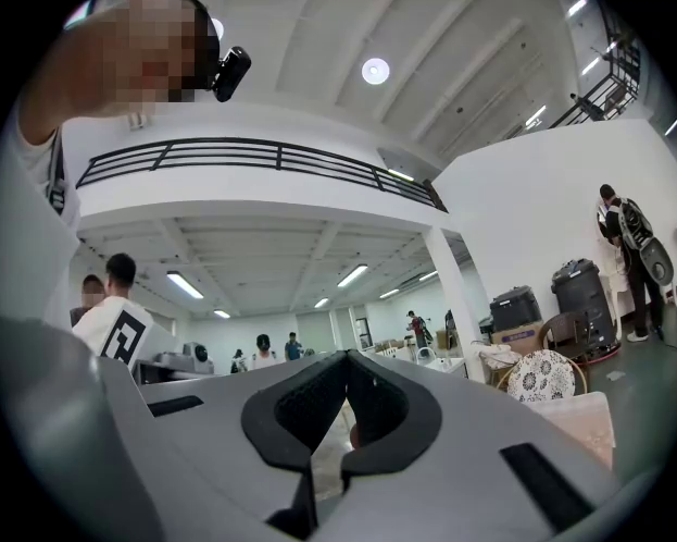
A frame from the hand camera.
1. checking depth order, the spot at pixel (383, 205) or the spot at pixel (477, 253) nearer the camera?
spot at pixel (383, 205)
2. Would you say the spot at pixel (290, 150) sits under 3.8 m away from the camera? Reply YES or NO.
YES
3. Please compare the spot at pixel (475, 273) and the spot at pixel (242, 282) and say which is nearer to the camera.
spot at pixel (242, 282)
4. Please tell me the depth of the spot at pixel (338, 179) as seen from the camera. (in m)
1.96
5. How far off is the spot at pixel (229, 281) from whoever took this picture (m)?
3.02
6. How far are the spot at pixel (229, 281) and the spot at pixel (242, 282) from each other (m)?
0.27
